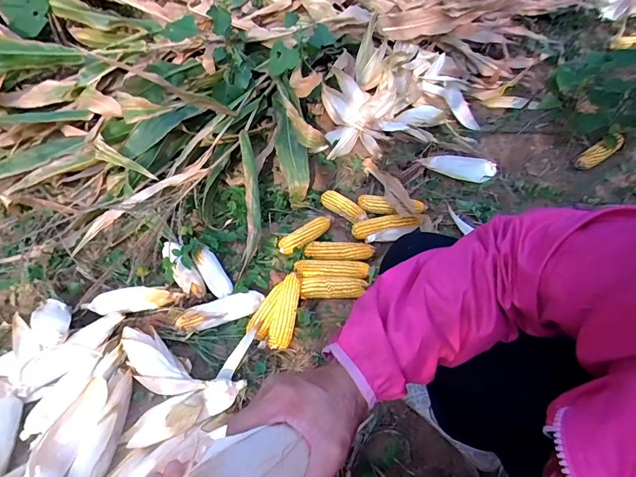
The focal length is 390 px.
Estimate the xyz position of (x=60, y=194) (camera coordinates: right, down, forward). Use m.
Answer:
(-0.784, -0.133, 1.173)

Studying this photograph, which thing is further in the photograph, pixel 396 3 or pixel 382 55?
pixel 396 3

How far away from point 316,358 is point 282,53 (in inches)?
38.28

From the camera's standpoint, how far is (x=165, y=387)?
0.762 meters

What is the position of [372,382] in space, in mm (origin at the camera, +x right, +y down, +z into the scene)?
(47, 124, 332)

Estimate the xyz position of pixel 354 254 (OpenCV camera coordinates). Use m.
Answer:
(0.092, 0.041, 0.962)

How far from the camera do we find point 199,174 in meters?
1.071

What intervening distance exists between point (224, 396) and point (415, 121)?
989 millimetres

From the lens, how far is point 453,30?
1403mm

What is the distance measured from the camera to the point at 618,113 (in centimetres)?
114.1

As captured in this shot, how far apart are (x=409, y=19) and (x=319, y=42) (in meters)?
0.385

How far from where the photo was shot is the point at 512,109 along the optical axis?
1.347 meters

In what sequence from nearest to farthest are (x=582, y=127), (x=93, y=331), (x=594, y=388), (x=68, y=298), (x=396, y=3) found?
(x=594, y=388)
(x=93, y=331)
(x=68, y=298)
(x=582, y=127)
(x=396, y=3)

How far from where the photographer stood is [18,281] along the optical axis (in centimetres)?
106.3

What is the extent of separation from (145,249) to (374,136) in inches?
31.13

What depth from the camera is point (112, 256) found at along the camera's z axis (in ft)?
3.568

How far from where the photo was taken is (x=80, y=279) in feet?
3.417

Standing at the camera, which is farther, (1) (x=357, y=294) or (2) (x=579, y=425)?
(1) (x=357, y=294)

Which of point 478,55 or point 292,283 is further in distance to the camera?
point 478,55

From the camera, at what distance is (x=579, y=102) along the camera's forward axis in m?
1.173

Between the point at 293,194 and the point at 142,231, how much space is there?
445mm

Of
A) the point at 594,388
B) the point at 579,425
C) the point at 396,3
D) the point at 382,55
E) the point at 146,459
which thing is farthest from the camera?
the point at 396,3

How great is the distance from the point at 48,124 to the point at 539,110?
154.9 cm
